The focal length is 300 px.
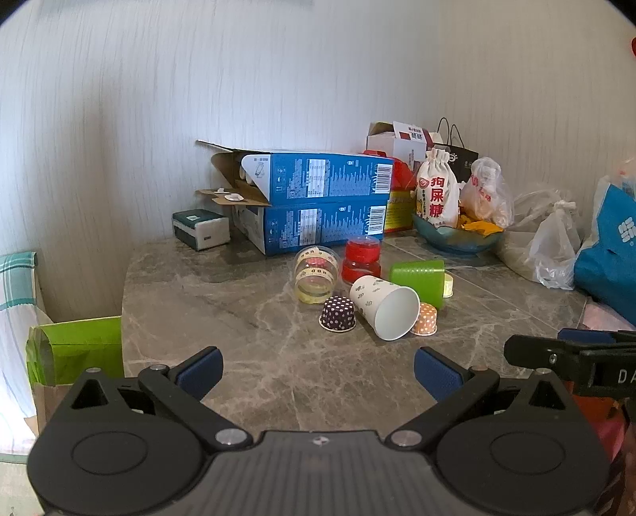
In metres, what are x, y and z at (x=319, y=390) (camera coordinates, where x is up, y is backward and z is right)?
(-0.109, -0.286, 0.003)

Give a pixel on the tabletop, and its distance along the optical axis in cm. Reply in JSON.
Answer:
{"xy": [247, 317], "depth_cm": 39.5}

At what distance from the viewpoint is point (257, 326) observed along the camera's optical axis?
1.243 ft

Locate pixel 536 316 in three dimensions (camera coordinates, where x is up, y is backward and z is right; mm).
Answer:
(-59, -415, 384)

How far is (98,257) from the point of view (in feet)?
1.966

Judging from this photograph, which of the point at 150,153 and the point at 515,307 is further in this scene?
the point at 150,153

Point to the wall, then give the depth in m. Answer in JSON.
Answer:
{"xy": [198, 79], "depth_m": 0.556}

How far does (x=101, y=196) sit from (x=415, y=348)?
730 mm

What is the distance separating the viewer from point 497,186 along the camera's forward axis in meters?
0.568

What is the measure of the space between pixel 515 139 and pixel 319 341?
0.986 m

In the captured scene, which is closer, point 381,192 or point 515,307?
point 515,307

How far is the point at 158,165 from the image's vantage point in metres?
0.602

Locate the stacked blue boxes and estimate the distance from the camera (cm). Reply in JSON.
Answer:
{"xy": [318, 202], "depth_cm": 58.7}

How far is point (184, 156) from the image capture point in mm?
630

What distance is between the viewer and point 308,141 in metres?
0.792

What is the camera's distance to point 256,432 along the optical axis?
0.773 ft

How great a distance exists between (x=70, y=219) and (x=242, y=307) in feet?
1.754

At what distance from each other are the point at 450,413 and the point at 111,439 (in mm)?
84

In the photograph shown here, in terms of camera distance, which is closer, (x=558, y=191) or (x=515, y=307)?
(x=515, y=307)

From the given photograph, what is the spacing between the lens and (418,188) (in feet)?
2.124
